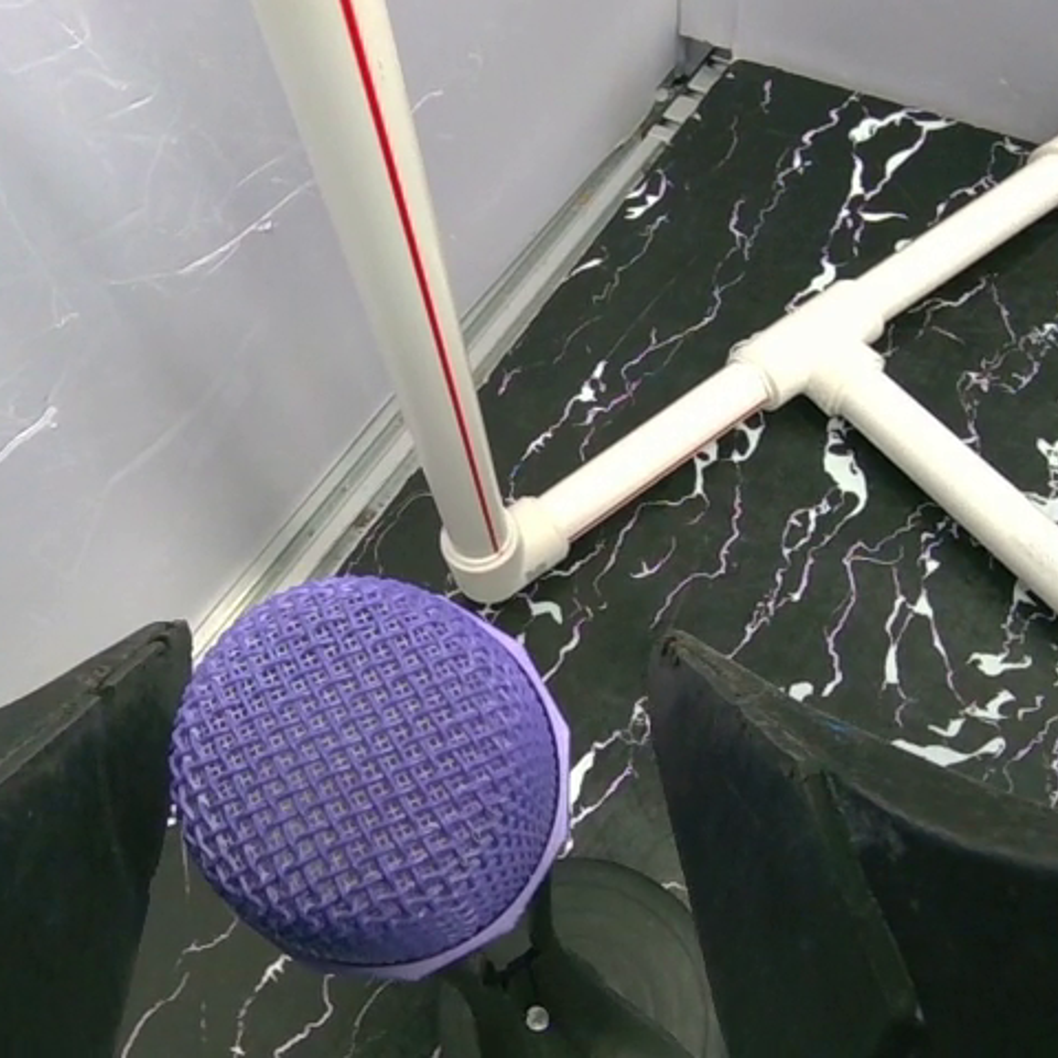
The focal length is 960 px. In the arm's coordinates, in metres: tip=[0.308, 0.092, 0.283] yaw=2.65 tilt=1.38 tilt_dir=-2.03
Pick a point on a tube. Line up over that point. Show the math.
Tube: at (397, 236)
Where the gripper would land: (529, 899)
Error right in the picture ≈ -0.010 m
Error up in the picture ≈ 0.117 m
Picture right, in the arm's axes = (cos(yaw), sin(yaw)) = (cos(2.65), sin(2.65)) = (-0.882, 0.472)
Picture up, in the arm's axes = (-sin(yaw), cos(yaw)) = (-0.472, -0.882)
Move = error right * picture right + error up * picture up = -0.010 * (-0.882, 0.472) + 0.117 * (-0.472, -0.882) = (-0.046, -0.108) m
Target = tip + move = (0.308, 0.092) + (-0.046, -0.108) = (0.262, -0.016) m
Length of the move = sqrt((-0.046)^2 + (-0.108)^2) = 0.117 m
Lined up to begin with (within 0.02 m)? 0.117 >= 0.02, so no
